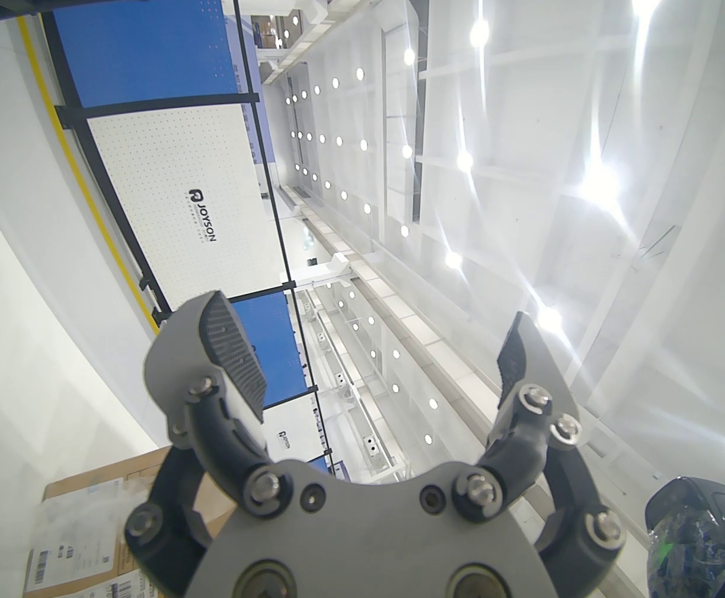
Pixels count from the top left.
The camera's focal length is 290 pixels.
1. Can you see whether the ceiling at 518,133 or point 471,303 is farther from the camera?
point 471,303
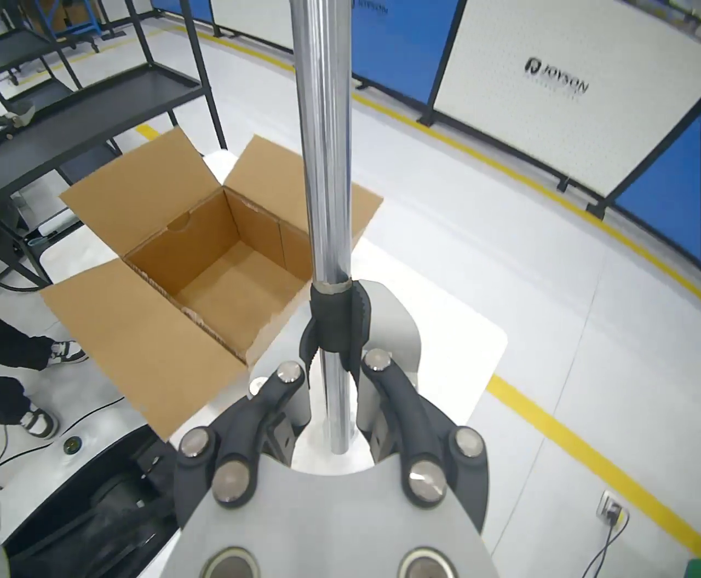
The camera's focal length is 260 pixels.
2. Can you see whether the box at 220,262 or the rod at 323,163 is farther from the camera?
the box
